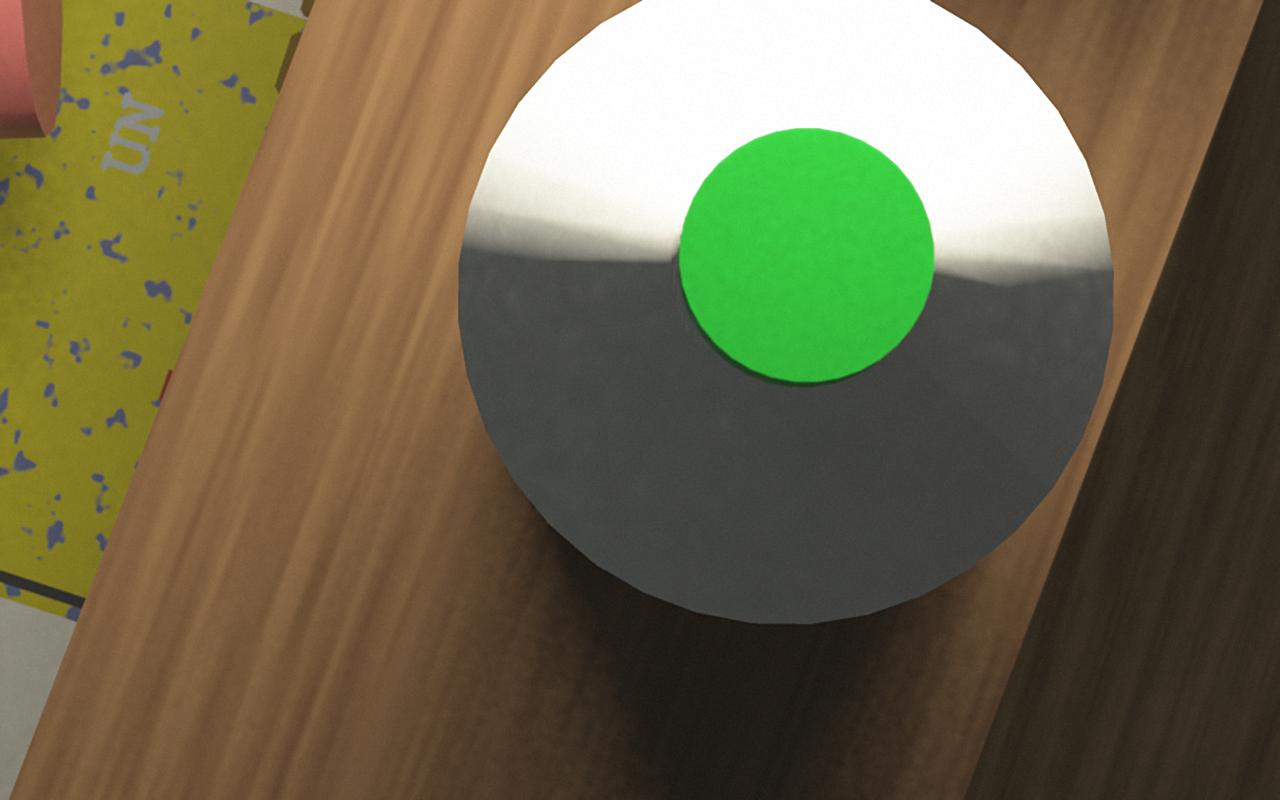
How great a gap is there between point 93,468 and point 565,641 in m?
0.405

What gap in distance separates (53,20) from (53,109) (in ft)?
0.072

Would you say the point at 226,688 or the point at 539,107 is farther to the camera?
the point at 226,688

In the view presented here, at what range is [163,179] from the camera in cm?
124.8

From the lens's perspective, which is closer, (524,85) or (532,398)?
(532,398)

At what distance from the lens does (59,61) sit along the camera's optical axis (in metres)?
1.117

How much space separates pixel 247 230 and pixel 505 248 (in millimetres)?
251

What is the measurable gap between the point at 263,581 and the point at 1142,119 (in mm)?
182

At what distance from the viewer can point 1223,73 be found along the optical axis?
867 millimetres

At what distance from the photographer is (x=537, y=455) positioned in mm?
623

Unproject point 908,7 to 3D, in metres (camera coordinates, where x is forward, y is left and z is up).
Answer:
(0.629, -0.036, 0.052)

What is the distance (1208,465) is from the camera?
202.4 cm

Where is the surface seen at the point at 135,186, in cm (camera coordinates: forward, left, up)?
(124.8, 13.3, 5.6)

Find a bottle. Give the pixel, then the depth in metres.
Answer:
(785, 301), 0.553 metres

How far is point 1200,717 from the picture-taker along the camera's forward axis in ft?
6.627

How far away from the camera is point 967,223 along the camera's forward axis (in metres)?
0.592

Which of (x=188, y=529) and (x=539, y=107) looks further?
(x=188, y=529)

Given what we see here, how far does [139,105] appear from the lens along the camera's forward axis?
1249 mm
